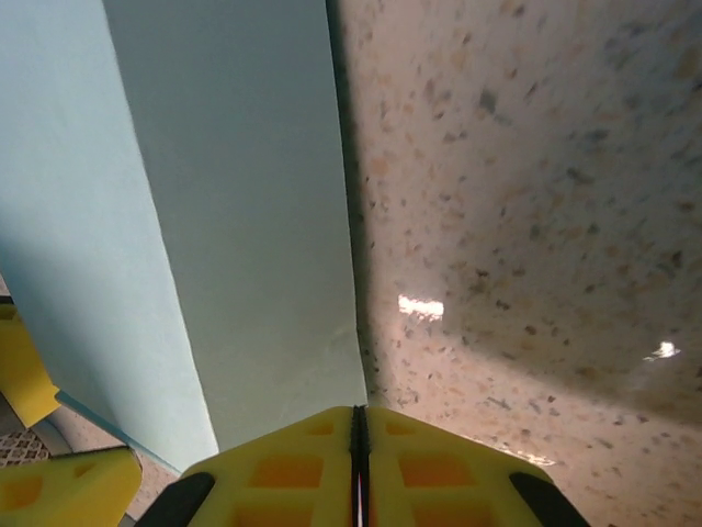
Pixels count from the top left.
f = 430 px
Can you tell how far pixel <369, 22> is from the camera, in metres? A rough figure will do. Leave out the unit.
0.08
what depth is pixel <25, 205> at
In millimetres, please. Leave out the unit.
110
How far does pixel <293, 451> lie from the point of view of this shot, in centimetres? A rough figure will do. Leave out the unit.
7
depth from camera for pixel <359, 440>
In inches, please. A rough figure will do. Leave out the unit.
3
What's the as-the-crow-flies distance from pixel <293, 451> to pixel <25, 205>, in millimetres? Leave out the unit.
97
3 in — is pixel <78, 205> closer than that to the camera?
Nope.
